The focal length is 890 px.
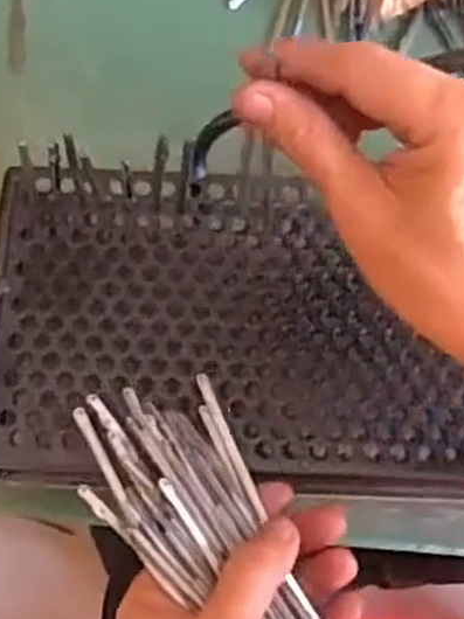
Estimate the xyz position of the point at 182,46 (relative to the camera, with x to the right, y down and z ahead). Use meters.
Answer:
(-0.030, -0.157, 0.538)

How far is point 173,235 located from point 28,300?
7.2cm

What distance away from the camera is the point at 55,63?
53.0 cm

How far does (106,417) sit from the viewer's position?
0.365m

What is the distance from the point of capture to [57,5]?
0.542 m

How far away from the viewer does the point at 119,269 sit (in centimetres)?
40.4

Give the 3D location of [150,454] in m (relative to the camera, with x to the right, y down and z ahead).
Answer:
(-0.033, 0.059, 0.356)

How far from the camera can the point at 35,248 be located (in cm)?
40.1

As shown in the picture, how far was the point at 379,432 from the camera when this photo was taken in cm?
39.8

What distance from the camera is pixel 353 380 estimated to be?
1.332ft

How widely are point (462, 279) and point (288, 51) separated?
96 millimetres

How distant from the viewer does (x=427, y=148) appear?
28.4 centimetres

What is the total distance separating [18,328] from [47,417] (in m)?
0.042

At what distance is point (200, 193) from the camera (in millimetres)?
417

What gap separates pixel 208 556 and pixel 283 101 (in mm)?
173

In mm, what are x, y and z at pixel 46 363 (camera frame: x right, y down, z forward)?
(-82, 24, 388)
